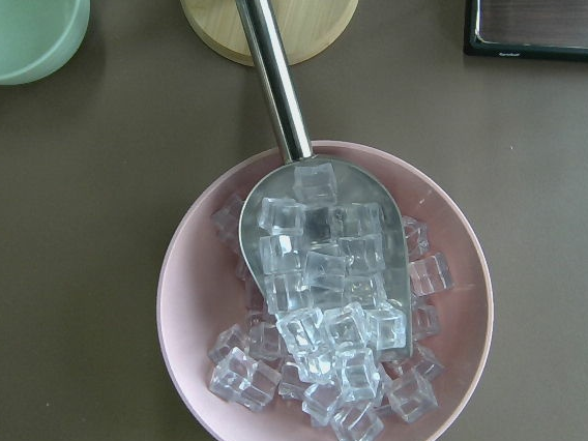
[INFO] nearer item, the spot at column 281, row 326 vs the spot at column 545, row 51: the spot at column 281, row 326
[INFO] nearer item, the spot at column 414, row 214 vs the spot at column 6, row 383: the spot at column 414, row 214
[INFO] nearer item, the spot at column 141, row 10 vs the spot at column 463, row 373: the spot at column 463, row 373
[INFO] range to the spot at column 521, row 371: 0.368 m
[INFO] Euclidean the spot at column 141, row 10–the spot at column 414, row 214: 0.282 m
